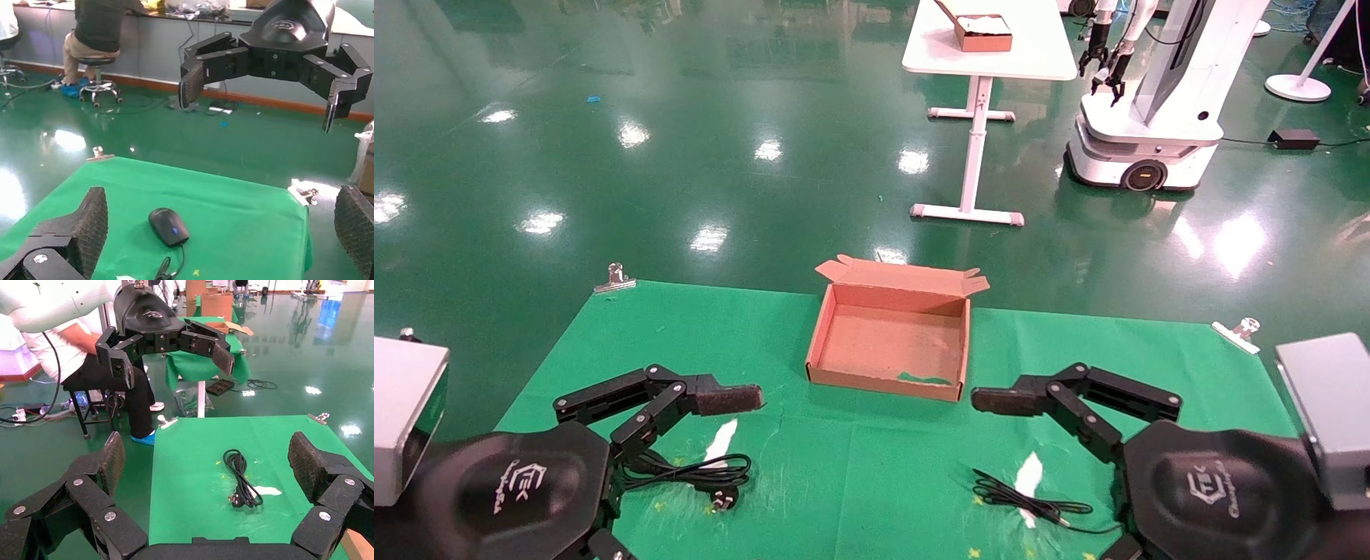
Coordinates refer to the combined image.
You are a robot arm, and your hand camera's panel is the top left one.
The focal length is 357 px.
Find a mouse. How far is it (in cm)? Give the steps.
Position in the image: (168, 224)
Opposite edges: (156, 235), (181, 219)
Size in pixels = √((181 - 156)² + (235 - 219)²) = 30 px
Physical size ≈ 6.3 cm
Distance from the camera = focal length · physical size / size in pixels = 357 · 6.3 / 30 = 75.0 cm
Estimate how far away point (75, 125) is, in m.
2.968
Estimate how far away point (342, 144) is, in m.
2.839
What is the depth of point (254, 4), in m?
2.981
